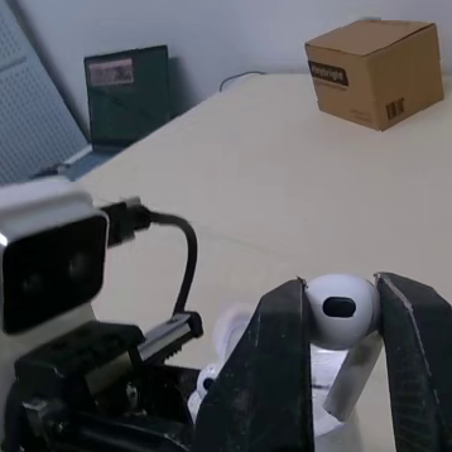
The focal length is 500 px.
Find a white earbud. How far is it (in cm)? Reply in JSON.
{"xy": [344, 299], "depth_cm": 9.4}
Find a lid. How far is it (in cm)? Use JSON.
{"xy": [364, 37], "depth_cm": 58.9}
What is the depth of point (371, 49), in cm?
54.8
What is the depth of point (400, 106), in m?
0.59
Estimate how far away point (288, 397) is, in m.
0.06
